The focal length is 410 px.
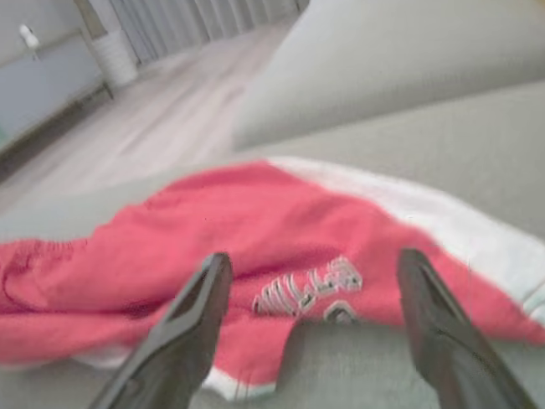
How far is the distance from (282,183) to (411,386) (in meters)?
0.154

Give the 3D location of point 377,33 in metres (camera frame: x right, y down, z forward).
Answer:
(0.185, -0.299, 0.730)

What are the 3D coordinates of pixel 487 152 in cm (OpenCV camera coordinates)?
(15.7, -3.8, 29.1)

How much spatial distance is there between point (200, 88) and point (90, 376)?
7.949ft

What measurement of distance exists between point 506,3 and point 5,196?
7.291 ft

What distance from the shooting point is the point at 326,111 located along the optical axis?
24.79 inches

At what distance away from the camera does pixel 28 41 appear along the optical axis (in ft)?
9.873

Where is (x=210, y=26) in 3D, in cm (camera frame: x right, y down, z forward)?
(-54.9, -159.8, 387.4)

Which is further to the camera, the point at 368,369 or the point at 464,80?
the point at 464,80

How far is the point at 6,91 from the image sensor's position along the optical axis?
2.392 meters

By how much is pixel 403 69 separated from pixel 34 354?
1.847 ft

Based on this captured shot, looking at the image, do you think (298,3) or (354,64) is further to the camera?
(298,3)

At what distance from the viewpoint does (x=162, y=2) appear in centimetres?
385.7

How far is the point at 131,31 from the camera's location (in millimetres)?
4079

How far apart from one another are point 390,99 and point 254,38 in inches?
117.49

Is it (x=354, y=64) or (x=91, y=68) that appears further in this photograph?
(x=91, y=68)

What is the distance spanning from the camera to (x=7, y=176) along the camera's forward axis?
2.371m

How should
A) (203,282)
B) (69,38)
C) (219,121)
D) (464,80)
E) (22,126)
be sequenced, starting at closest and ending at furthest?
(203,282), (464,80), (219,121), (22,126), (69,38)

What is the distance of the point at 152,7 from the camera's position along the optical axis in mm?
3903

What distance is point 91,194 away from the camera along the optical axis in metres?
0.542

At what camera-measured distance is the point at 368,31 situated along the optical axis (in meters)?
0.763

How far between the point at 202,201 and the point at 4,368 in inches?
7.09

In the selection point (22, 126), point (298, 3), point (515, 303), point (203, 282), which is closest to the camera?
point (203, 282)
